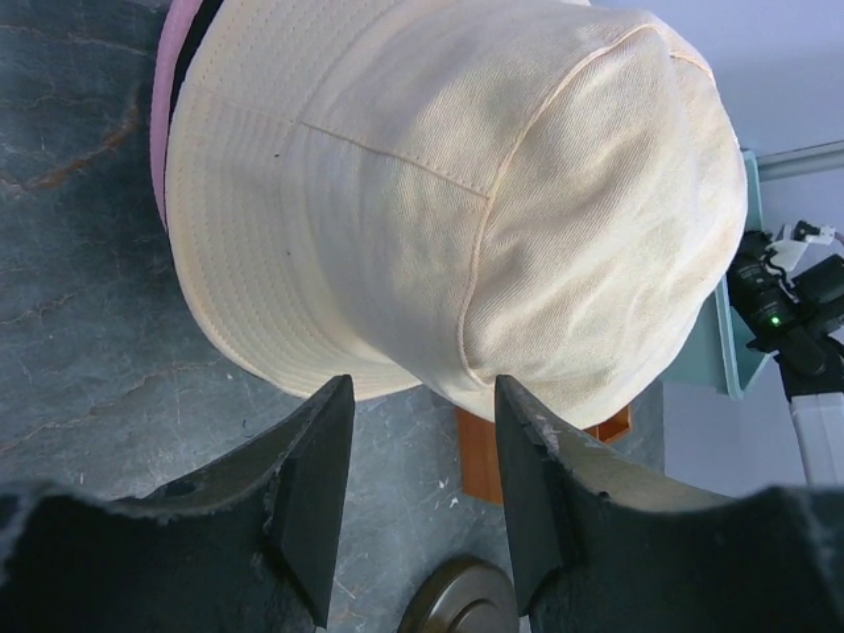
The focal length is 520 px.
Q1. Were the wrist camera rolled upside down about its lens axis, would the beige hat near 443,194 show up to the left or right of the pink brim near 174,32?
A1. Left

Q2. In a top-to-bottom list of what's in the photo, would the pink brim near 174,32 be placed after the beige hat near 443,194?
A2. No

